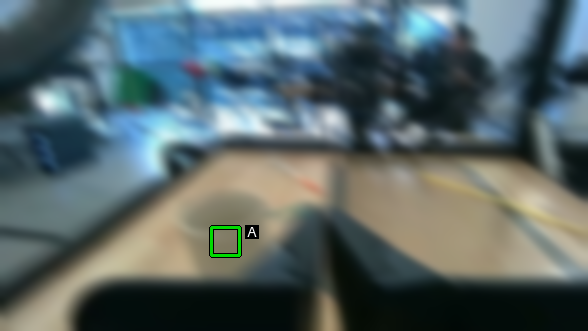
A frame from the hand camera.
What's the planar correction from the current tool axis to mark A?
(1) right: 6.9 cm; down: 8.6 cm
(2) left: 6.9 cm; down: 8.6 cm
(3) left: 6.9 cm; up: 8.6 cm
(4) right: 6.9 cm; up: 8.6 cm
(2)
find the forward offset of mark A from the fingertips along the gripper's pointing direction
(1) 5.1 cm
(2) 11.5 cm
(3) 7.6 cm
(2)
